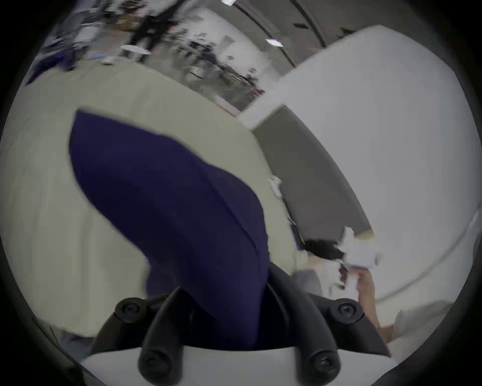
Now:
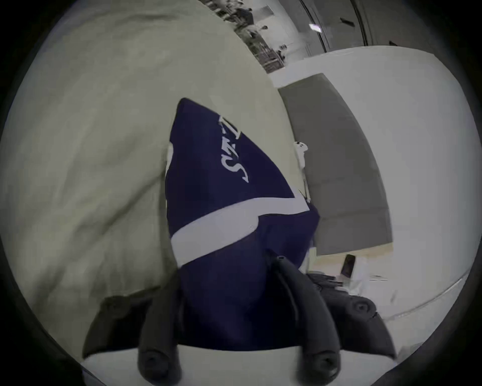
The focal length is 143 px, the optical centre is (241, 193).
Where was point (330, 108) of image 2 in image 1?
[294, 137]
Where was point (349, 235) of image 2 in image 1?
[328, 238]
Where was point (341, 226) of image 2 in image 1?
[320, 232]
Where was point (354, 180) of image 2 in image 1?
[322, 194]
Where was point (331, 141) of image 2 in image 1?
[299, 167]
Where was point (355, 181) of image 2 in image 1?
[323, 195]
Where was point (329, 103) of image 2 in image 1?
[293, 133]
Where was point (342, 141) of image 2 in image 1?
[307, 165]
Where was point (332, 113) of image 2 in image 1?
[296, 142]
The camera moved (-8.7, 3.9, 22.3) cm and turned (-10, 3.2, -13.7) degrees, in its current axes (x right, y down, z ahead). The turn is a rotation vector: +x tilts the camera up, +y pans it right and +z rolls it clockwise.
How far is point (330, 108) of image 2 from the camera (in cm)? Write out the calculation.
In image 1: (294, 137)
Lens distortion: too large to triangulate
Depth ≈ 59.9 cm
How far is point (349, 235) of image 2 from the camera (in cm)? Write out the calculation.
In image 1: (328, 238)
Lens distortion: too large to triangulate
Depth ≈ 46.0 cm
